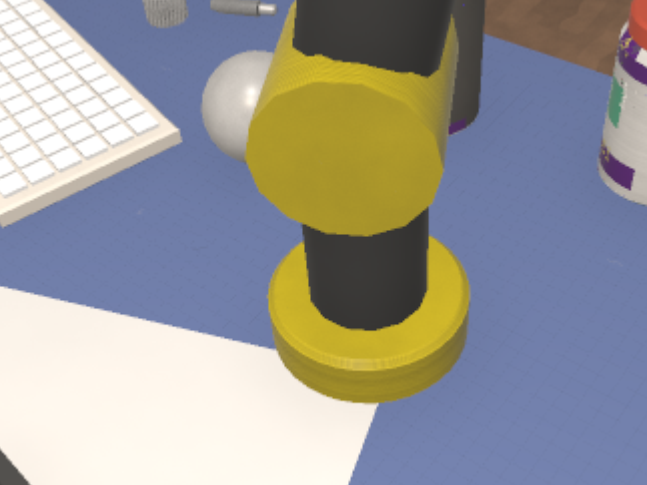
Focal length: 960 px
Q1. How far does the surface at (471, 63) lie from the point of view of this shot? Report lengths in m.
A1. Approx. 0.603 m

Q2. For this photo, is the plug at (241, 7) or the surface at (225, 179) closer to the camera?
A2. The surface at (225, 179)

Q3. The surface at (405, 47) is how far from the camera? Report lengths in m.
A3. Approx. 0.363 m

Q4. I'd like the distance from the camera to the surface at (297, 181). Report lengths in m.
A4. Approx. 0.398 m

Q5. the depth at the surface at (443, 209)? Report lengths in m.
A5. Approx. 0.589 m

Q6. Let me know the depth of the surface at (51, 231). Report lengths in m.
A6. Approx. 0.599 m

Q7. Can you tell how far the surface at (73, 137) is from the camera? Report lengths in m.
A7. Approx. 0.638 m

